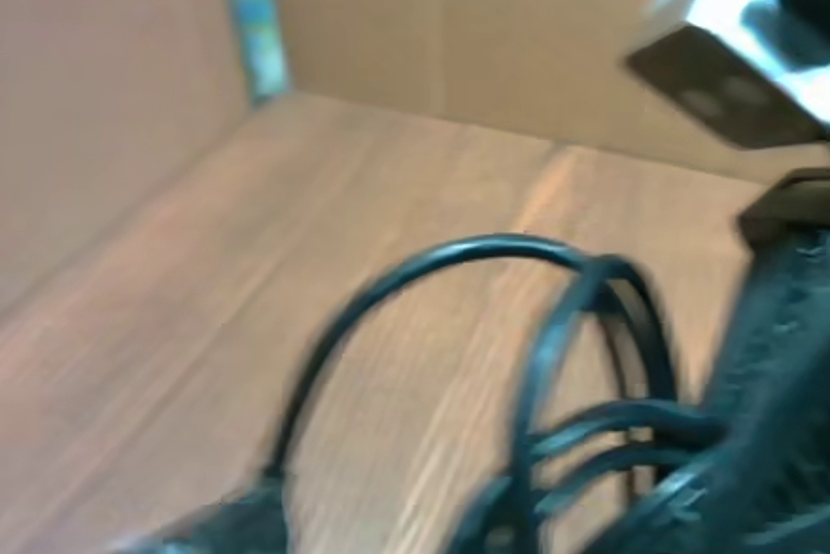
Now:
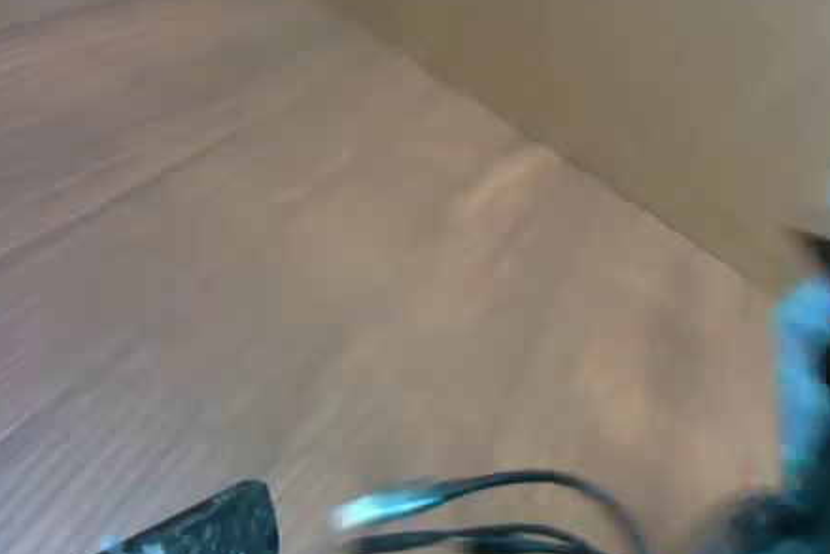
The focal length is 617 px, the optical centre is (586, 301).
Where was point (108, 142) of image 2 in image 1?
[199, 296]
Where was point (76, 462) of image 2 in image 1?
out of view
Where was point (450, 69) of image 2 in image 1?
[468, 107]
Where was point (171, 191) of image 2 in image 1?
[256, 318]
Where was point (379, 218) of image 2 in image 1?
[436, 274]
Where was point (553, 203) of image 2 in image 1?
[600, 194]
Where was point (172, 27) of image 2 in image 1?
[225, 176]
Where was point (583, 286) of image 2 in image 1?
[651, 265]
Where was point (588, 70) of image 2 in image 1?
[589, 54]
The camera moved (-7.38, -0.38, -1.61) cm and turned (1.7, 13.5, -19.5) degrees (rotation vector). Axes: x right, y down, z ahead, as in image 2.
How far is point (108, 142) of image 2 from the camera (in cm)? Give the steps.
Match in image 1: (199, 296)
Lens distortion: small
Corrected for the turn = (199, 296) rotated by (-1.7, -13.5, 19.5) degrees = (-11, 132)
Disparity in x = -11 − 108 = -119 px
Pixels from centre = -11 − 586 = -597 px
Depth = (focal length × move right − pixels from centre × move ahead) ÷ disparity = (617 × (-7.38) − (-597) × (-1.61)) ÷ (-119) = (-4553.46 − 961.17) ÷ (-119) = -5514.63 ÷ (-119) = 46.3 cm
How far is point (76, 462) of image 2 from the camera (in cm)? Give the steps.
Match in image 1: out of view, so can't triangulate
Depth by eye ≈ 33.6 cm
